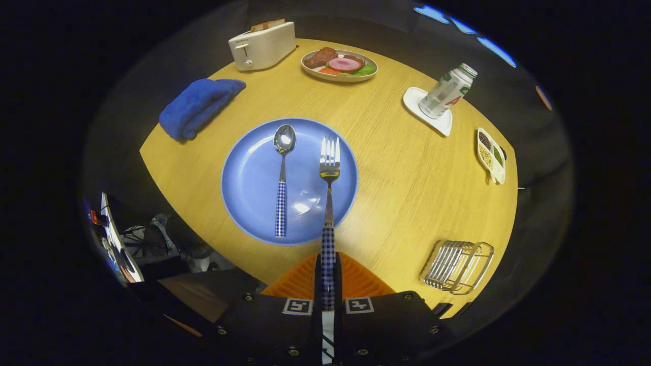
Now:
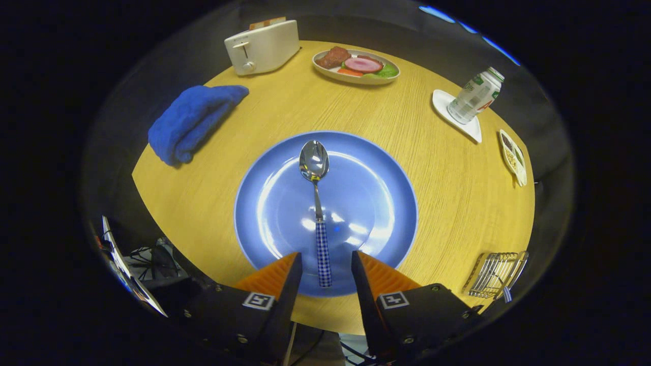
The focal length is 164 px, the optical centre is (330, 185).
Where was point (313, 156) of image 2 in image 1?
[284, 135]
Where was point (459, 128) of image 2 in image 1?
[425, 121]
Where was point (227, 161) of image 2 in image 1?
[222, 140]
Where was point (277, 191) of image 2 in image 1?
[255, 162]
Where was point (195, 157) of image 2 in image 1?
[198, 135]
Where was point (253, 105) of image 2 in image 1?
[247, 97]
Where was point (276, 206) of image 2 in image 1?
[253, 172]
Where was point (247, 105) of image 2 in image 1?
[243, 97]
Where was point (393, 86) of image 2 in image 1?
[369, 83]
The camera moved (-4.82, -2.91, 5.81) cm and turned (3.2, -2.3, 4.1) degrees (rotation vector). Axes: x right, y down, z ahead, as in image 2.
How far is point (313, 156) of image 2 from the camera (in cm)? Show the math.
Same point in image 1: (284, 135)
Lens distortion: too large to triangulate
Estimated depth ~ 18.9 cm
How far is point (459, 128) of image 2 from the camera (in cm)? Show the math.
Same point in image 1: (425, 121)
Lens distortion: too large to triangulate
Estimated depth ~ 24.0 cm
